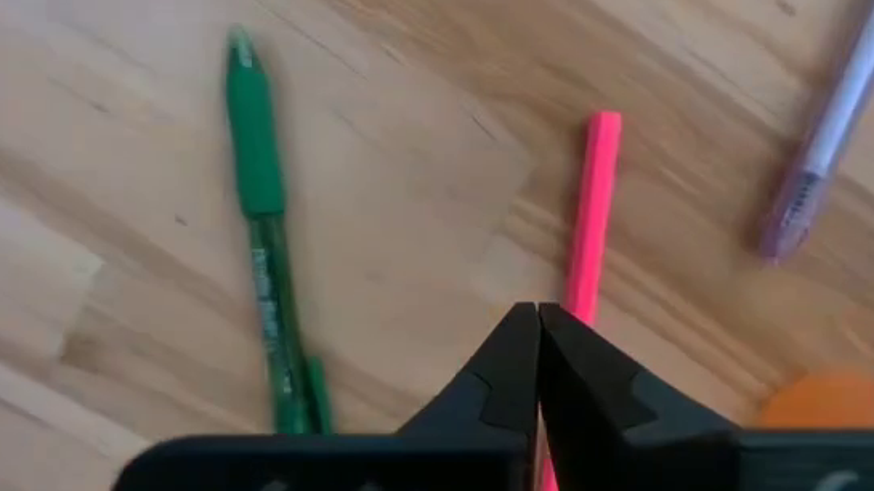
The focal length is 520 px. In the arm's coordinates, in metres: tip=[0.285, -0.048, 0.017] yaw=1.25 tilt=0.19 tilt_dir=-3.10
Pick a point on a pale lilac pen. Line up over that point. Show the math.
Pale lilac pen: pixel (801, 196)
Where the gripper would land: (540, 283)
Error right in the picture ≈ 0.066 m
Error up in the picture ≈ 0.024 m
Picture right, in the arm's axes = (cos(yaw), sin(yaw)) = (cos(1.25), sin(1.25)) = (0.315, 0.949)
Picture up, in the arm's axes = (-sin(yaw), cos(yaw)) = (-0.949, 0.315)
Move = error right * picture right + error up * picture up = 0.066 * (0.315, 0.949) + 0.024 * (-0.949, 0.315) = (-0.002, 0.070) m
New position = tip + move = (0.285, -0.048) + (-0.002, 0.070) = (0.283, 0.022) m
Distance to move = sqrt((-0.002)^2 + 0.070^2) = 0.070 m
Lined up before moving (within 0.02 m)? 0.070 >= 0.02, so no
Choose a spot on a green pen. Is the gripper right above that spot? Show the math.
Green pen: pixel (295, 371)
Where the gripper would land: (540, 283)
Error right in the picture ≈ -0.066 m
Error up in the picture ≈ -0.025 m
Picture right, in the arm's axes = (cos(yaw), sin(yaw)) = (cos(1.25), sin(1.25)) = (0.315, 0.949)
Picture up, in the arm's axes = (-sin(yaw), cos(yaw)) = (-0.949, 0.315)
Move = error right * picture right + error up * picture up = -0.066 * (0.315, 0.949) + (-0.025) * (-0.949, 0.315) = (0.003, -0.071) m
New position = tip + move = (0.285, -0.048) + (0.003, -0.071) = (0.288, -0.119) m
Distance to move = sqrt(0.003^2 + (-0.071)^2) = 0.071 m
Lined up (within 0.02 m)? 0.071 >= 0.02, so no
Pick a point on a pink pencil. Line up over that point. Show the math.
Pink pencil: pixel (605, 122)
Where the gripper would land: (540, 283)
Error right in the picture ≈ 0.016 m
Error up in the picture ≈ 0.042 m
Picture right, in the arm's axes = (cos(yaw), sin(yaw)) = (cos(1.25), sin(1.25)) = (0.315, 0.949)
Picture up, in the arm's axes = (-sin(yaw), cos(yaw)) = (-0.949, 0.315)
Move = error right * picture right + error up * picture up = 0.016 * (0.315, 0.949) + 0.042 * (-0.949, 0.315) = (-0.035, 0.028) m
New position = tip + move = (0.285, -0.048) + (-0.035, 0.028) = (0.250, -0.020) m
Distance to move = sqrt((-0.035)^2 + 0.028^2) = 0.045 m
Lined up before moving (within 0.02 m)? 0.045 >= 0.02, so no
